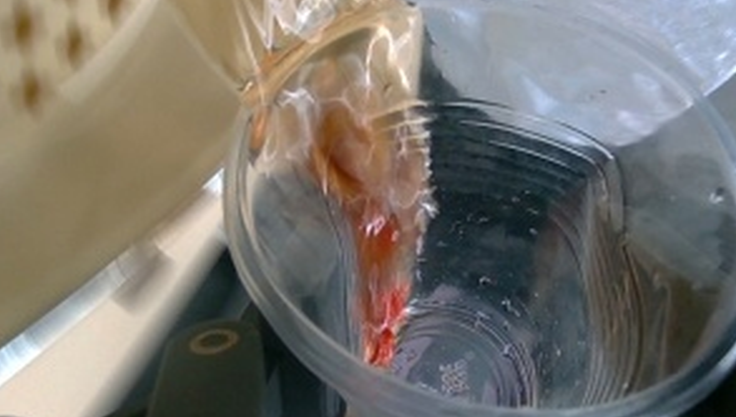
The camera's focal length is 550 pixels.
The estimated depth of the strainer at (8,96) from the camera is 229 mm.
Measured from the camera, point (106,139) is 293 mm away.
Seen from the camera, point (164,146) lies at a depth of 345 mm.
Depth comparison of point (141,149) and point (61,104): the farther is point (141,149).
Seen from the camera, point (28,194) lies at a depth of 266 mm.
